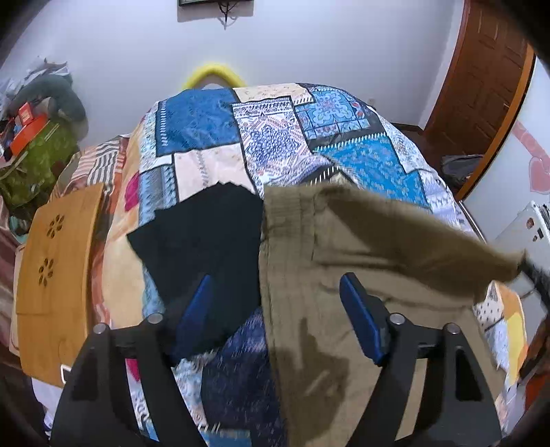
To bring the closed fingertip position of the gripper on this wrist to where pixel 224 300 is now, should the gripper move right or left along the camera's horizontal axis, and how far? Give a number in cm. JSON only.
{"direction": "left", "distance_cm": 7.2}

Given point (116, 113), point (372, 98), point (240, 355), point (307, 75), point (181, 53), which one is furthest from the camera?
point (372, 98)

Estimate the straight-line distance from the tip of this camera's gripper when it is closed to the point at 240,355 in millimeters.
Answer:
157

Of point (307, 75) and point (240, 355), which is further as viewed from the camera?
point (307, 75)

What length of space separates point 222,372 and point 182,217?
0.267m

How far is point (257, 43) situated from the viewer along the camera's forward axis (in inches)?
35.71

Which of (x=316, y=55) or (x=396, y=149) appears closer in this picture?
(x=396, y=149)

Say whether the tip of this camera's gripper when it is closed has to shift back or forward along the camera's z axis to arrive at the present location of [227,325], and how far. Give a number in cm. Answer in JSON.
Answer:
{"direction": "forward", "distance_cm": 12.4}

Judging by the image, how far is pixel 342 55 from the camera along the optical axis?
3.537 ft

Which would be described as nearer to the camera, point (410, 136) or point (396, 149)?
point (396, 149)

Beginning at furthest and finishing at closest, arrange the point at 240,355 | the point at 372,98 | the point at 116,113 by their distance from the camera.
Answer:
the point at 372,98
the point at 116,113
the point at 240,355

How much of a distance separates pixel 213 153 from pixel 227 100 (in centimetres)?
18.1

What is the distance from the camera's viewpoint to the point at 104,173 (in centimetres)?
50.3

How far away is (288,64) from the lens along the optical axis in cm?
107.7

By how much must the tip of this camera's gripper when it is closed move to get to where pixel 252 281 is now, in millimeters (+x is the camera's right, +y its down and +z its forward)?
(-35, 52, 169)

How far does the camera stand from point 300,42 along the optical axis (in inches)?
37.55

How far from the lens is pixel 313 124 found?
0.520 metres

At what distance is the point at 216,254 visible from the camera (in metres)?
0.327

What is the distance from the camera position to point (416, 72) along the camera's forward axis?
124.4 cm

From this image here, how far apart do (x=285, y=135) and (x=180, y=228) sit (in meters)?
0.343

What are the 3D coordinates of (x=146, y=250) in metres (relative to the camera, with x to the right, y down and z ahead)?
(-0.221, 0.050, 0.311)

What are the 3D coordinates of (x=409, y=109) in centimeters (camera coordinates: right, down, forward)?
(136.7, -114.9, 161.6)

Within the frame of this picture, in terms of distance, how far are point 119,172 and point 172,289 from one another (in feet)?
1.635

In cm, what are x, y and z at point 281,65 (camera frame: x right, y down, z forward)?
(3.3, -98.3, 107.2)

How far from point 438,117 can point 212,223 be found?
2388 mm

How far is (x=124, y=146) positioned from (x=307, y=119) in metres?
0.614

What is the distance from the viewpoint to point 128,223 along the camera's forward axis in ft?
1.114
